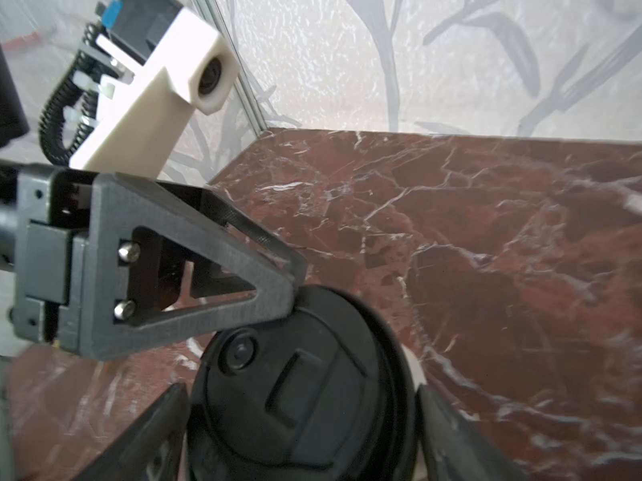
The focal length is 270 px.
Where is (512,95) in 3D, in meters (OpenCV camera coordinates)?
(0.273, -0.195, 0.416)

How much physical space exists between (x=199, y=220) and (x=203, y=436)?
0.071 metres

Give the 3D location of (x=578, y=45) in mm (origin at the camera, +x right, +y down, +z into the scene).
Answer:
(303, -216, 350)

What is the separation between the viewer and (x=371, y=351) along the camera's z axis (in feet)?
0.296

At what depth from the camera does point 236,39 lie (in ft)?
2.018

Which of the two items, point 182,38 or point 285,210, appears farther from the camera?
point 285,210

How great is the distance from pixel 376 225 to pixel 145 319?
0.324 m

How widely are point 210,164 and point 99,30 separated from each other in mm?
606

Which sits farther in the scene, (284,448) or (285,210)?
(285,210)

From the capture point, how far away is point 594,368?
0.227 meters

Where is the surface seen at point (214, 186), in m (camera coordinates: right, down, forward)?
(-0.250, -0.116, 0.610)

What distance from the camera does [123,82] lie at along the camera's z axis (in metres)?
0.124

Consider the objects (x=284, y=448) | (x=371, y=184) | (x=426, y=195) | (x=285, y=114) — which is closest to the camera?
(x=284, y=448)

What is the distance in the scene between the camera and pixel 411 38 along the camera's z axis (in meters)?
0.435

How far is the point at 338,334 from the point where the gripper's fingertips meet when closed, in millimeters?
24

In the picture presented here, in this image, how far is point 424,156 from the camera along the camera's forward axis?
45.5 centimetres

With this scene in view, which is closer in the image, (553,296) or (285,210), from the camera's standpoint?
(553,296)

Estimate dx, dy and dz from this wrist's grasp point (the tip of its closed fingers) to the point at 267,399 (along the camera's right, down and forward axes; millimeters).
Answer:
(-11, -1, -4)

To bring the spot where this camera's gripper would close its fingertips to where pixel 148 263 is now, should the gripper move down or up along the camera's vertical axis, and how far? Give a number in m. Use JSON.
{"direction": "up", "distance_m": 0.043}

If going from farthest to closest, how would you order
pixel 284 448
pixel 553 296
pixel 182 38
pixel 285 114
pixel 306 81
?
pixel 285 114 > pixel 306 81 > pixel 553 296 > pixel 182 38 > pixel 284 448

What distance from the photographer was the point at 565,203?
329 millimetres

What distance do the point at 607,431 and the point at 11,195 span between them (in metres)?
0.382

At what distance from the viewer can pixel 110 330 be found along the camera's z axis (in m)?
0.093

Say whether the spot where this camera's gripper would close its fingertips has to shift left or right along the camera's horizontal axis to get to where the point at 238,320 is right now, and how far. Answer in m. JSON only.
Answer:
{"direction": "left", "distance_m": 0.026}

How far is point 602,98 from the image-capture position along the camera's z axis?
0.370 m

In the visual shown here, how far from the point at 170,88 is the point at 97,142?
0.040 meters

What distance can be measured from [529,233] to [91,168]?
0.387m
